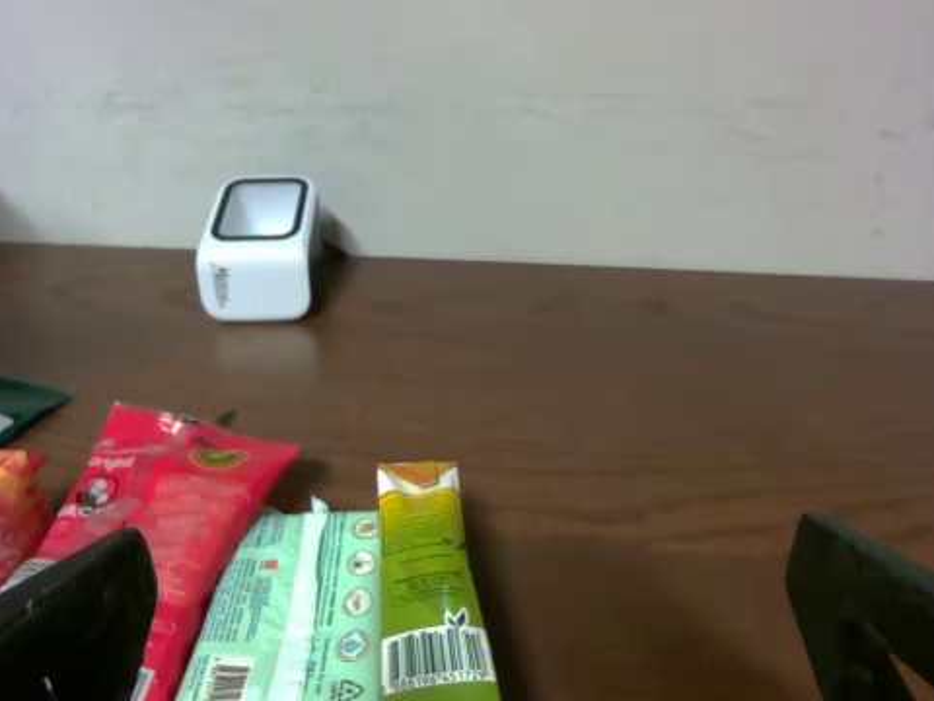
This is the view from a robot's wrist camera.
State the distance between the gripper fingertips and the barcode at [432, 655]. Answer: 122 millimeters from the fingertips.
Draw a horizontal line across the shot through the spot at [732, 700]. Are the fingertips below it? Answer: No.
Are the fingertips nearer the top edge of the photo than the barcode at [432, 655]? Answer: Yes.
